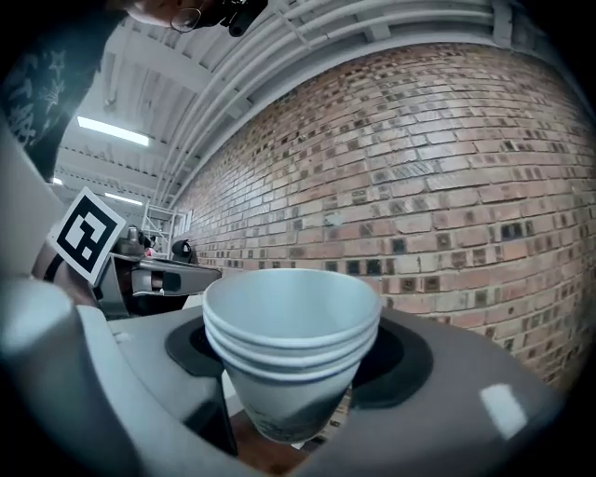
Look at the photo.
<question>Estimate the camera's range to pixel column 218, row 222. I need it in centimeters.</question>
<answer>101.2 centimeters</answer>
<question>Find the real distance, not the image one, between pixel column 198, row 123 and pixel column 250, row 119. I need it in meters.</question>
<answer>0.671 meters</answer>
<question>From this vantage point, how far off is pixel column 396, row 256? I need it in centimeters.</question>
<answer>35.2 centimeters</answer>
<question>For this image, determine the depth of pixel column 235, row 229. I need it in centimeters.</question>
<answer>84.3 centimeters</answer>
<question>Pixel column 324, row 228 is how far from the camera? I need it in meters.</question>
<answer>0.500 meters</answer>
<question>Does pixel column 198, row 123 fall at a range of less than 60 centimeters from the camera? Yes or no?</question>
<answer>no</answer>
